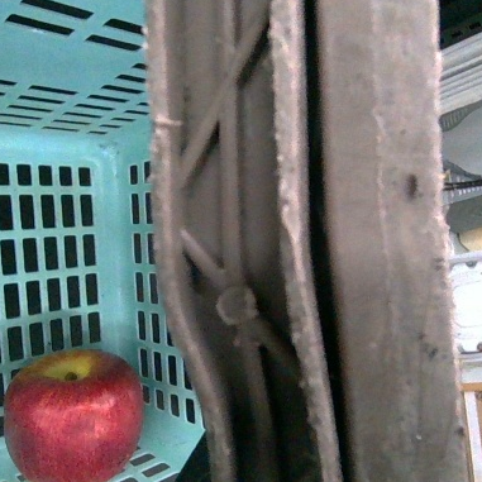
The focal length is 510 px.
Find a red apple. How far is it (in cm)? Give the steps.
Position in the image: (74, 416)
Edges: (4, 421), (143, 421)
Apparent size = 143 - 4 = 139 px
Physical size ≈ 7.5 cm
Depth = focal length · physical size / apparent size = 510 · 7.5 / 139 = 27.5 cm
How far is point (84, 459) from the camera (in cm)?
26.9
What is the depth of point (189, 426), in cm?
31.8
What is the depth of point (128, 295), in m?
0.347
